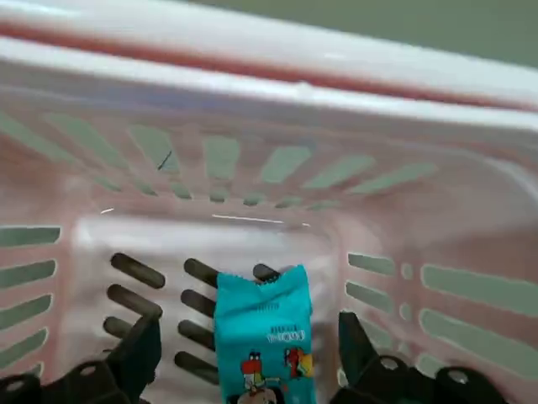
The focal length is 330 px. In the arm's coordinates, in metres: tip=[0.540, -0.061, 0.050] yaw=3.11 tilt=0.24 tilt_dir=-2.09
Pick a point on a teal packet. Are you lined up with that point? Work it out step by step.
Teal packet: at (263, 335)
Where the gripper would land: (250, 310)
Error right in the image ≈ 0.006 m
Error up in the image ≈ -0.011 m
Image right, in the arm's axes = (cos(yaw), sin(yaw)) = (cos(3.11), sin(3.11)) = (-1.000, 0.032)
Image up, in the arm's axes = (-sin(yaw), cos(yaw)) = (-0.032, -1.000)
Move = error right × image right + error up × image up = 0.006 × (-1.000, 0.032) + (-0.011) × (-0.032, -1.000) = (-0.006, 0.011) m
Target = tip + move = (0.540, -0.061) + (-0.006, 0.011) = (0.534, -0.050) m
Length of the move = √((-0.006)² + 0.011²) = 0.013 m
Lined up (within 0.02 m)? 0.013 < 0.02, so yes
